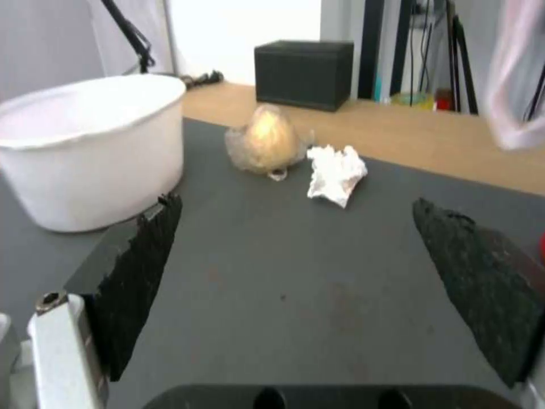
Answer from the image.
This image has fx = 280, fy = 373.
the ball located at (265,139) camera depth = 37.7 cm
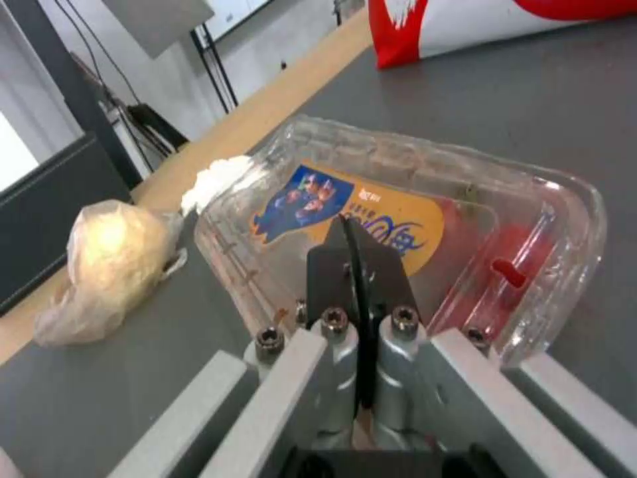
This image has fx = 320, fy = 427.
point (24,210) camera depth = 41.8 cm
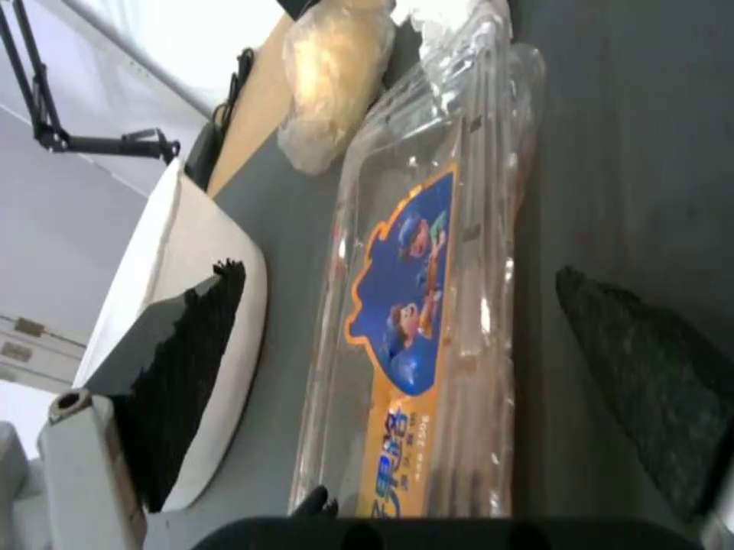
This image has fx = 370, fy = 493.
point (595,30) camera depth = 16.2 cm
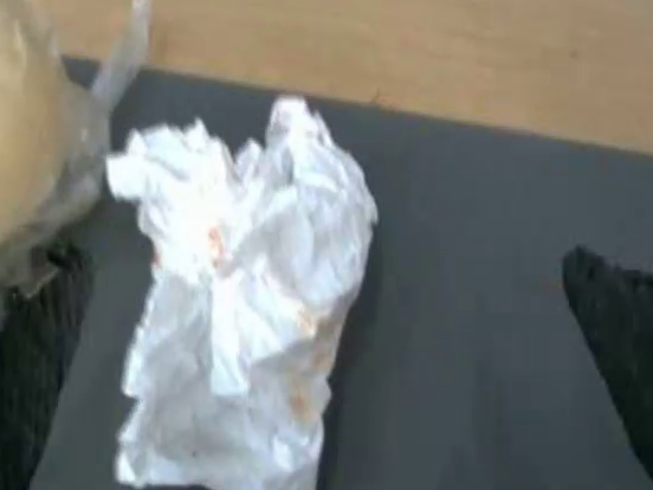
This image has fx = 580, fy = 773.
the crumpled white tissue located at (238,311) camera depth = 14.2 cm
